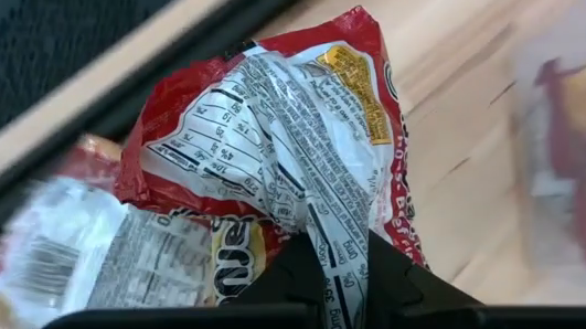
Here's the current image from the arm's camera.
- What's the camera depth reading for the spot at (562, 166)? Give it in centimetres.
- 20.3 centimetres
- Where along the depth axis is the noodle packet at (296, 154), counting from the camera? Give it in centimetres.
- 8.3 centimetres
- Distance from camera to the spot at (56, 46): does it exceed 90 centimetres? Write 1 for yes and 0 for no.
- 0
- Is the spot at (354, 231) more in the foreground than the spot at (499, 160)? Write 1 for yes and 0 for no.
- 1
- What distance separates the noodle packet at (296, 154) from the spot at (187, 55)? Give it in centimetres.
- 14.7 centimetres
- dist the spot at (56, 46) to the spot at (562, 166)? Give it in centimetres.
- 57.5 centimetres
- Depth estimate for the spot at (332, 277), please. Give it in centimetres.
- 7.3 centimetres
